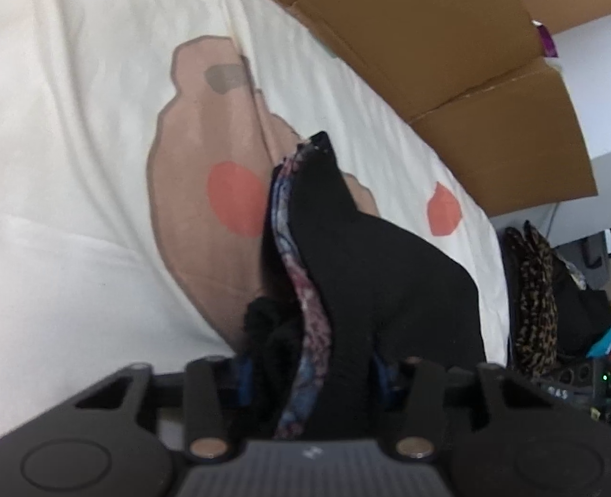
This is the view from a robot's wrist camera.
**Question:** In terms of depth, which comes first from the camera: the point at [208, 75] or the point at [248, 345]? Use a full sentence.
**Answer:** The point at [208, 75] and the point at [248, 345] differ in depth, and the closer of them is the point at [248, 345].

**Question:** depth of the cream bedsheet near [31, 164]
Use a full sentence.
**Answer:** The cream bedsheet near [31, 164] is at a depth of 9.5cm.

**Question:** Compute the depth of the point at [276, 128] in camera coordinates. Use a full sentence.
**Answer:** Measured from the camera, the point at [276, 128] is 20.1cm away.

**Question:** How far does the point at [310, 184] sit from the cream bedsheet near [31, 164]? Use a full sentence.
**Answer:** Measured in 3D, the distance from the cream bedsheet near [31, 164] to the point at [310, 184] is 13.3cm.

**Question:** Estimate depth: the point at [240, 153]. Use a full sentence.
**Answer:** The depth of the point at [240, 153] is 17.2cm.

